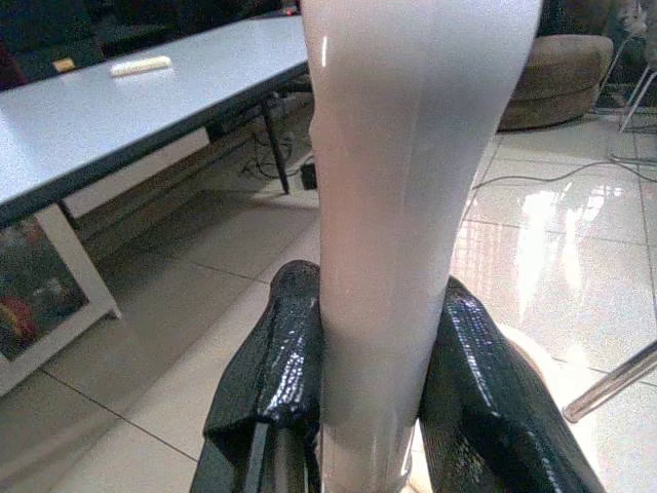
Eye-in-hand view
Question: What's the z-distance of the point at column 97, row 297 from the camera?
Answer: 113.6 centimetres.

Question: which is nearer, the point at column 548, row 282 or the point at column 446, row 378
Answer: The point at column 446, row 378.

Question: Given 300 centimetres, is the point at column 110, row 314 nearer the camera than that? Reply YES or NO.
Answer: YES.

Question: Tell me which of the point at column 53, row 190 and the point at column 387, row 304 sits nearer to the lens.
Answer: The point at column 387, row 304.

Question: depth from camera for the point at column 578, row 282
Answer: 106.6 centimetres.

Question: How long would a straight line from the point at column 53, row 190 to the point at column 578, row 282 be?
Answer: 112.7 centimetres.

